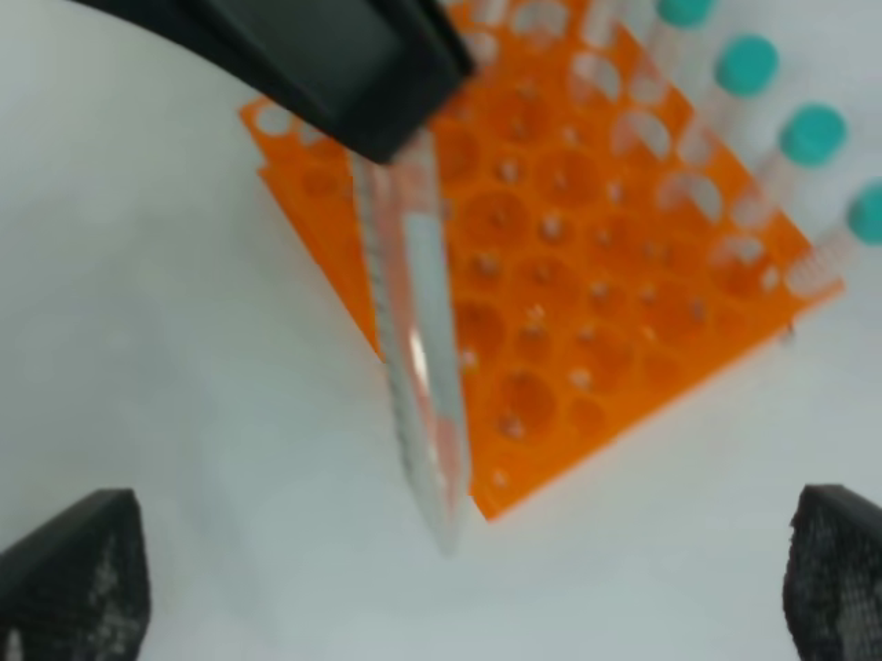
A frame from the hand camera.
The real width of the teal-green screw cap at (813, 137) is roughly 1.9cm.
The z-distance from the camera to the test tube at (831, 258) is 32.5cm.
The teal-green screw cap at (813, 137) sits 29.1cm from the camera.
